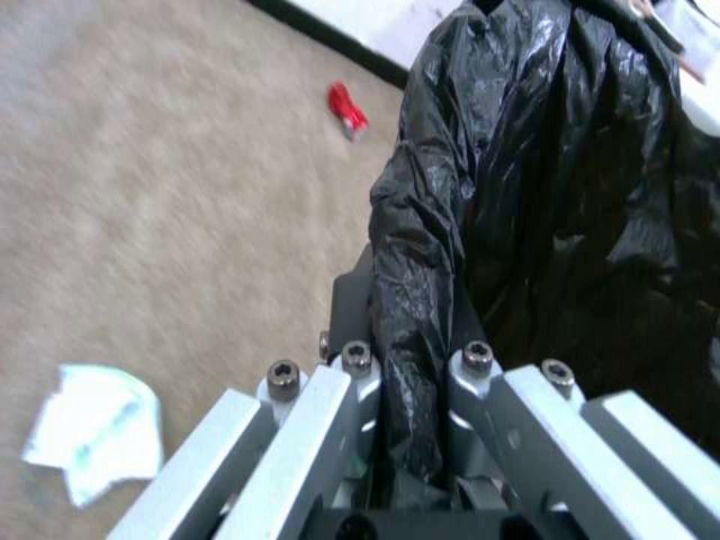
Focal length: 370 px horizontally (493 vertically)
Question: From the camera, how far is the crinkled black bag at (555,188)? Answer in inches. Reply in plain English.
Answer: The crinkled black bag at (555,188) lies at roughly 7.0 in from the camera.

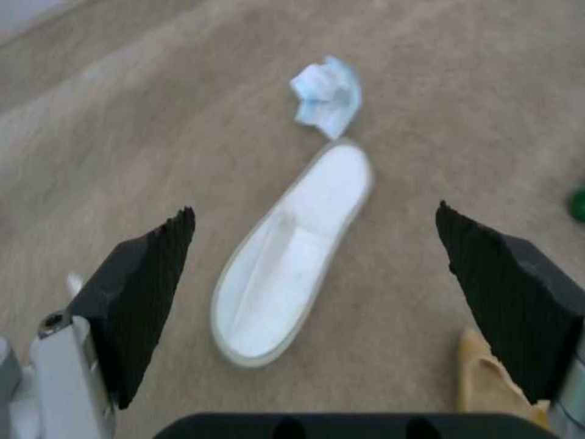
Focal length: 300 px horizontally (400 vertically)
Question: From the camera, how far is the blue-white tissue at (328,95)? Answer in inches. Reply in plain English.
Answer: The blue-white tissue at (328,95) lies at roughly 19.8 in from the camera.

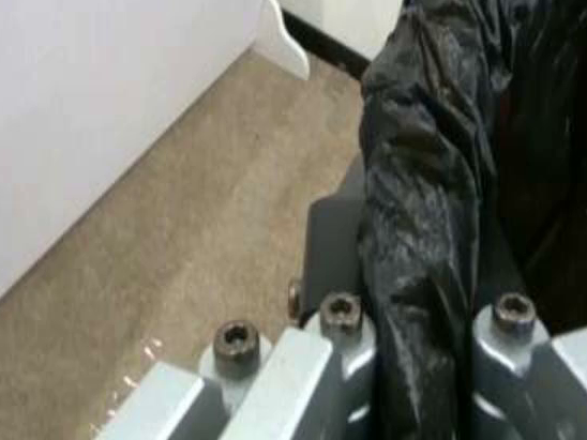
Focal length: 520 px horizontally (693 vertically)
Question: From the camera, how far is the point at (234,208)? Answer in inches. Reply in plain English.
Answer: The point at (234,208) lies at roughly 33.6 in from the camera.

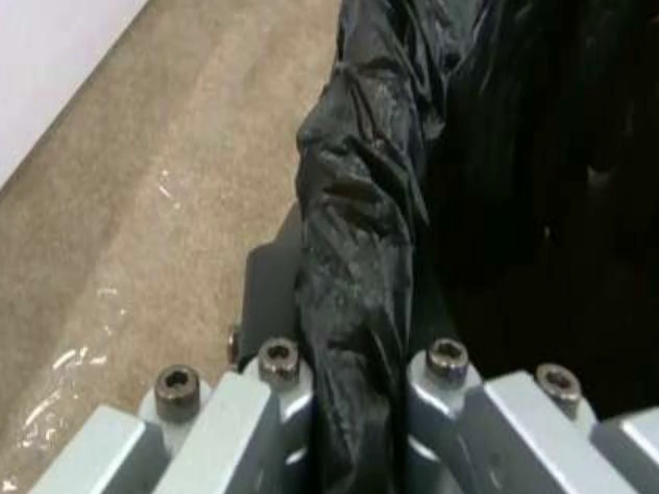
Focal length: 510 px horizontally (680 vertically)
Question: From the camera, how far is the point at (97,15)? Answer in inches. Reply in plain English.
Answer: The point at (97,15) lies at roughly 27.8 in from the camera.

